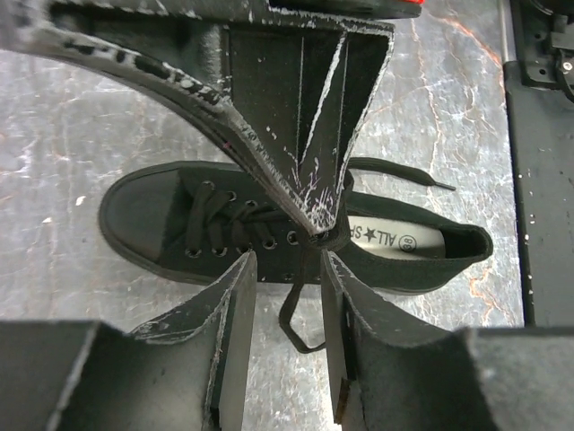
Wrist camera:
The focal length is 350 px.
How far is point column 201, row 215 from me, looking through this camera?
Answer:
22.3 centimeters
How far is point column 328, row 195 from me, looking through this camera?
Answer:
13.9 centimeters
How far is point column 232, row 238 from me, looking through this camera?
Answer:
21.9 centimeters
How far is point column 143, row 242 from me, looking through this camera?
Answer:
22.2 centimeters
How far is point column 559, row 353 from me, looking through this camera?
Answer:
3.2 centimeters
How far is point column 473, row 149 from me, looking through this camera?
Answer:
30.4 centimeters
